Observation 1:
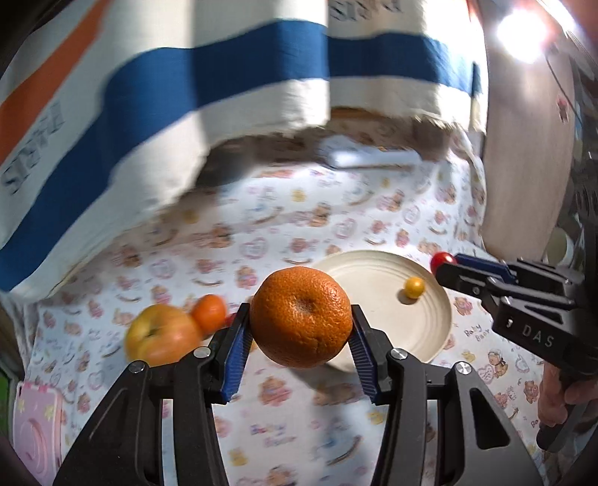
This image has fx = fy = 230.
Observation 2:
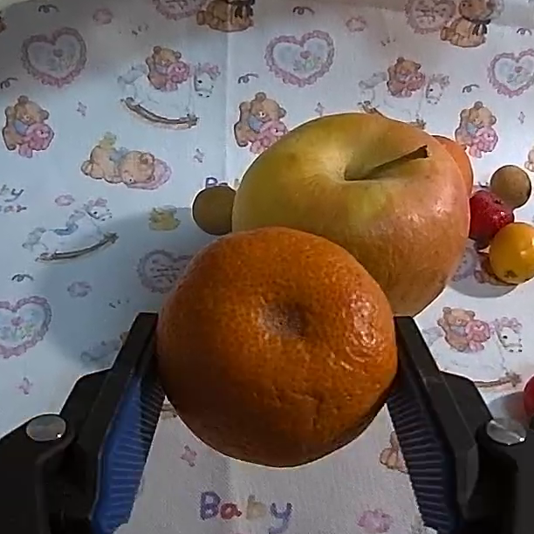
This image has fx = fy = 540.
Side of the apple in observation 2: right.
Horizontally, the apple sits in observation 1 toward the left.
